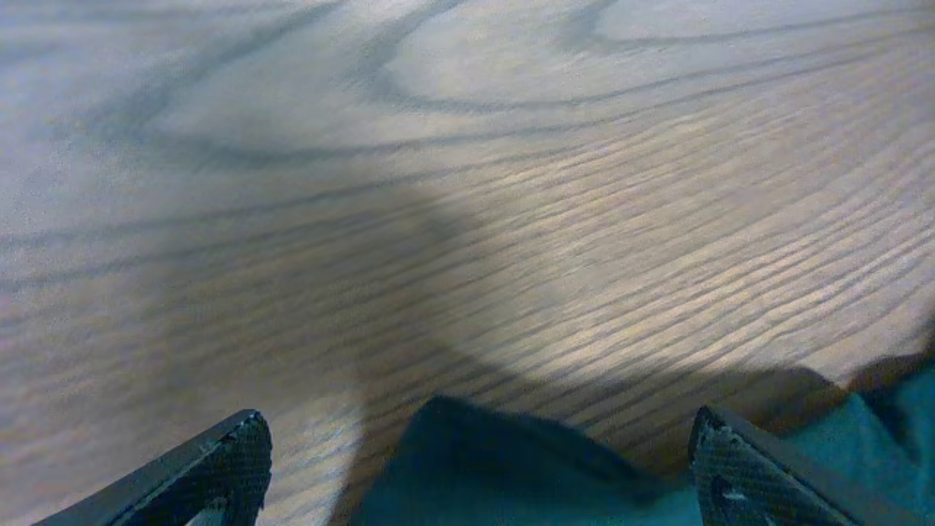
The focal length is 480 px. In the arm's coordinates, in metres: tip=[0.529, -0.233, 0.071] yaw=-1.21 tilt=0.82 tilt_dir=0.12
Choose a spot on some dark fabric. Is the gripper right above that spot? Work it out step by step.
Dark fabric: pixel (485, 468)
Spot straight below the gripper: (415, 428)
Offset right in the image ≈ 0.023 m
Offset up in the image ≈ -0.013 m
Image right, in the arm's axes = (cos(yaw), sin(yaw)) = (cos(-1.21), sin(-1.21)) = (0.353, -0.936)
Image up, in the arm's axes = (-sin(yaw), cos(yaw)) = (0.936, 0.353)
Move = offset right * image right + offset up * image up = 0.023 * (0.353, -0.936) + (-0.013) * (0.936, 0.353) = (-0.004, -0.026) m
Goal = tip + move = (0.529, -0.233) + (-0.004, -0.026) = (0.525, -0.259) m
Length of the move = sqrt((-0.004)^2 + (-0.026)^2) = 0.026 m
Lined up (within 0.02 m)? 0.026 >= 0.02, so no
